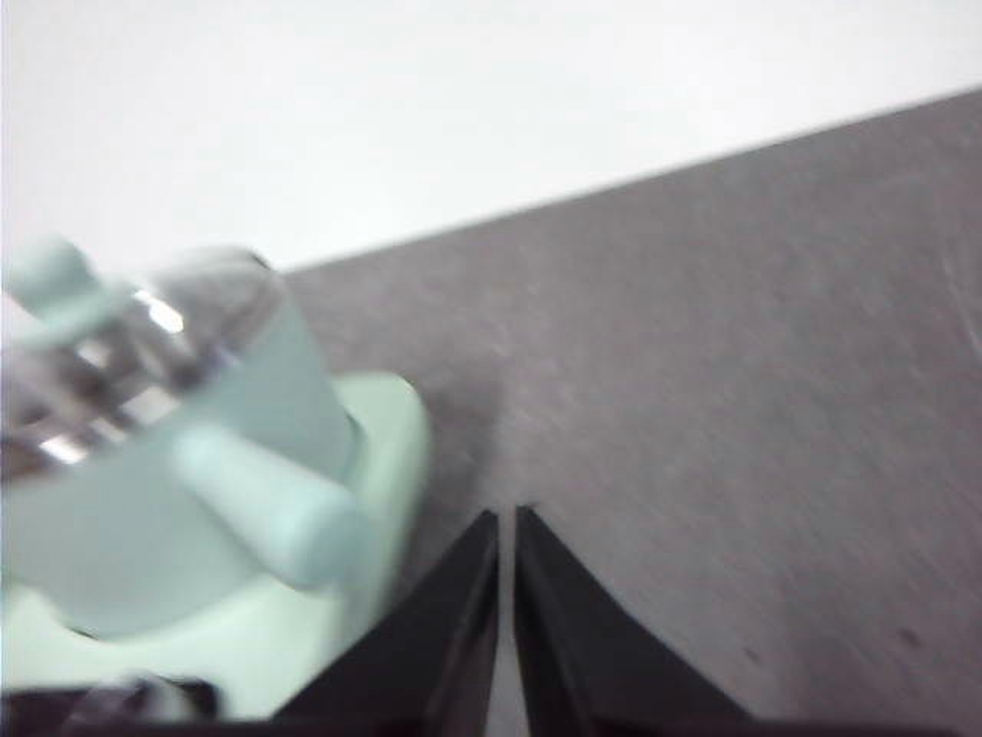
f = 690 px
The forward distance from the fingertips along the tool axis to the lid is 14.5 cm.
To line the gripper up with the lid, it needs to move 15.0 cm to the left.
